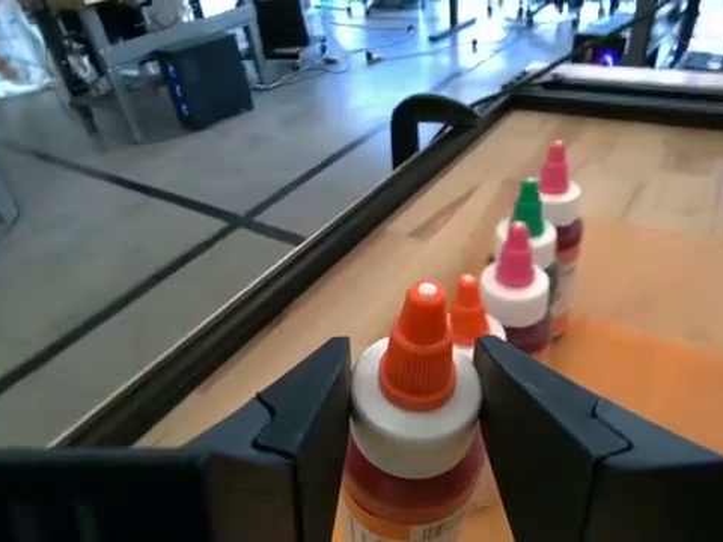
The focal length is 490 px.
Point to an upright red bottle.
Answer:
(411, 414)

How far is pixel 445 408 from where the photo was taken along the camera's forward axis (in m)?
0.093

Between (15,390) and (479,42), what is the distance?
3.718m

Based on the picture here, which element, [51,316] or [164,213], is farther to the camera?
[164,213]

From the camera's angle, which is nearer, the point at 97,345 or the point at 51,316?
the point at 97,345

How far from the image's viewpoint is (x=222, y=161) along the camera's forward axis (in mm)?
2661

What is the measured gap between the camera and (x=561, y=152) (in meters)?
0.234

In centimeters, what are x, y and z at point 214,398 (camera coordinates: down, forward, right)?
(7.6, 29.0, -8.7)

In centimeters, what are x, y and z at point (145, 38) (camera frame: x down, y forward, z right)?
(-133.2, 281.4, -123.6)

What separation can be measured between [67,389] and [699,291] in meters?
1.609

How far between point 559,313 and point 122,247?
6.963 ft

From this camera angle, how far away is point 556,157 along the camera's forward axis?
235mm

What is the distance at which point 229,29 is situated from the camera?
319.3 centimetres

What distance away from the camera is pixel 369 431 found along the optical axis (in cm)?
9.3

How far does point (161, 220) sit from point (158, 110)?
5.340ft

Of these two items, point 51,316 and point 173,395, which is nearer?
point 173,395

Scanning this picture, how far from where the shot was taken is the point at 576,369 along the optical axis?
27.3 centimetres

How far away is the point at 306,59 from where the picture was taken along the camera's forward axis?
12.304 feet
